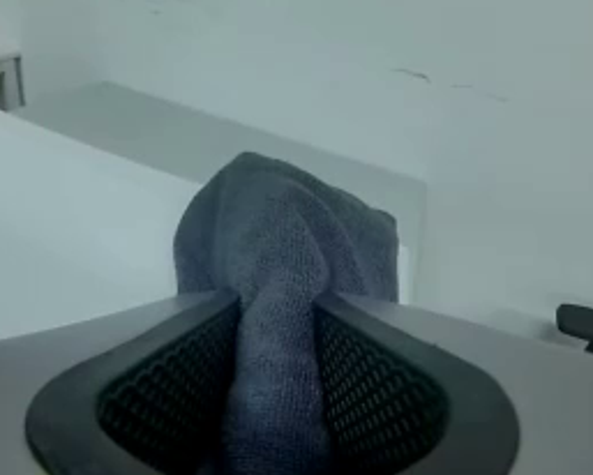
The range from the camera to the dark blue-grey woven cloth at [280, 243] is 12.0 centimeters.
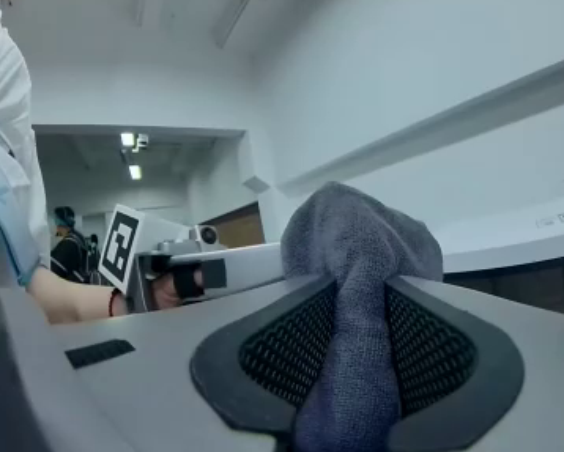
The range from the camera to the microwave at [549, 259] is 22.2 centimeters.
